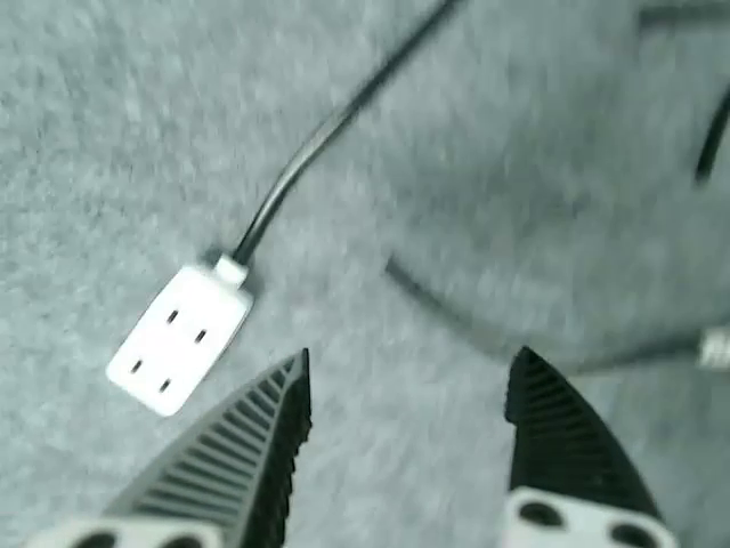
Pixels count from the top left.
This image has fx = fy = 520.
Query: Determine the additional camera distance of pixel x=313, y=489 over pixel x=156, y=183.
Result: 4.3 cm
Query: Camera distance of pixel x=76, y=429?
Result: 22.0 cm
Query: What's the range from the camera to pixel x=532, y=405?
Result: 10.0 cm
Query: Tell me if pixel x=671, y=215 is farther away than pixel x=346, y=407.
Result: No
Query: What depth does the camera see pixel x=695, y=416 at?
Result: 20.7 cm
